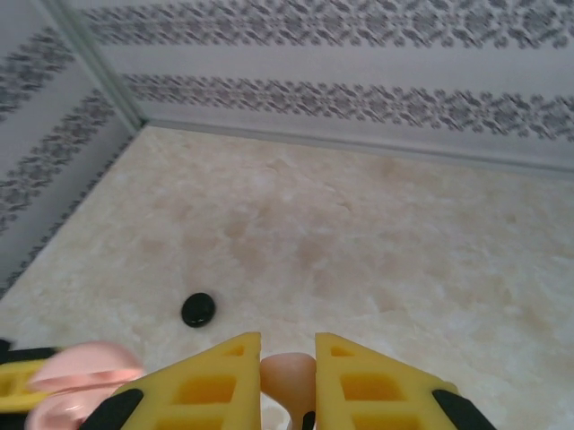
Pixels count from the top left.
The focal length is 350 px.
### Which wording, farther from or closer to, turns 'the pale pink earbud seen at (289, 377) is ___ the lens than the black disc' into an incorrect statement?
farther from

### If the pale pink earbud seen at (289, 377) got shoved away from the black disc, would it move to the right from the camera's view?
yes

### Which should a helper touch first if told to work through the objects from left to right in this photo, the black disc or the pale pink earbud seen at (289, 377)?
the black disc

